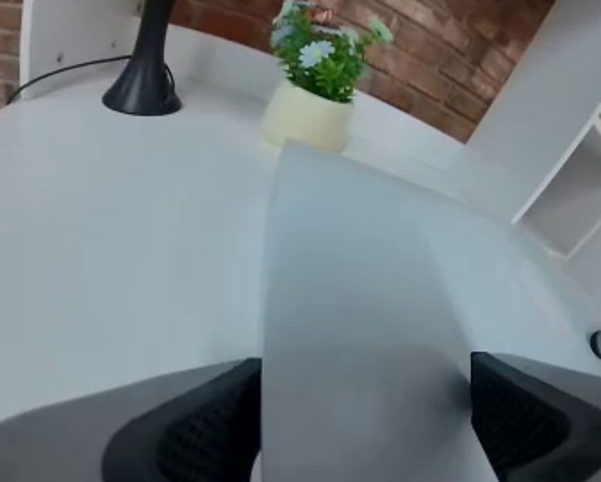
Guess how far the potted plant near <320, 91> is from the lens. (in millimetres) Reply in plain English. Around 288 millimetres.
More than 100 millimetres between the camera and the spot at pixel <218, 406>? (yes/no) No
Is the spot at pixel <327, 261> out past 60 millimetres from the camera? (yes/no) Yes
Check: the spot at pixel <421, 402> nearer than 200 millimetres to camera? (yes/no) Yes
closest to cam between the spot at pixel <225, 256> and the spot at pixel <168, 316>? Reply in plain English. I'd say the spot at pixel <168, 316>.
